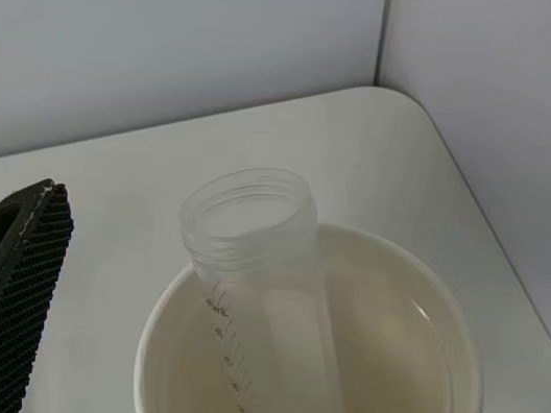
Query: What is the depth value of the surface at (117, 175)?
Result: 304 mm
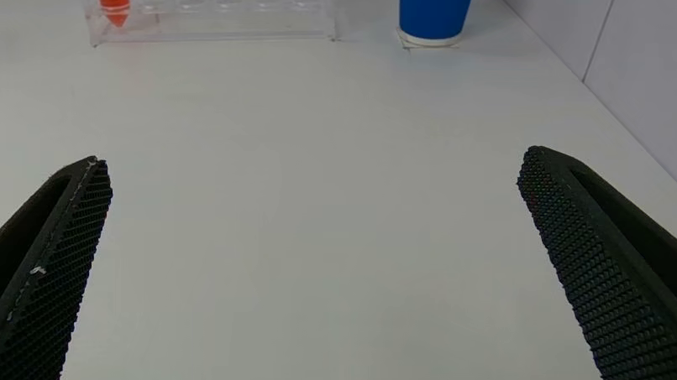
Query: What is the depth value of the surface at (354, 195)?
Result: 346 mm
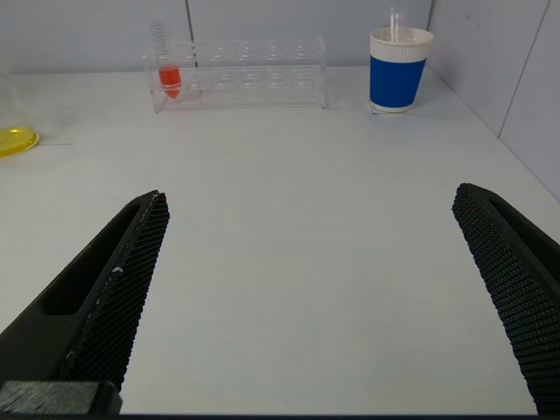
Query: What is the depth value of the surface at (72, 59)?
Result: 663 mm
